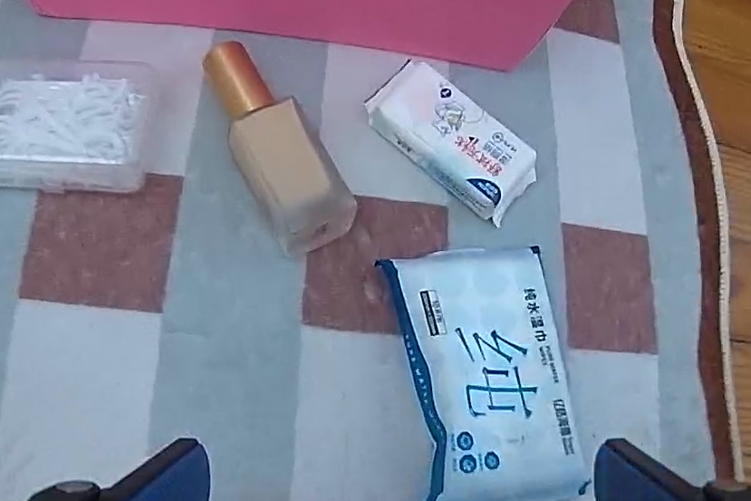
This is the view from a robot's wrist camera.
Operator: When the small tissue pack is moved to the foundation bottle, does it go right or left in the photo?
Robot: left
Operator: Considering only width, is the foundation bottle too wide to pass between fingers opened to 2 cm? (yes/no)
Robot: yes
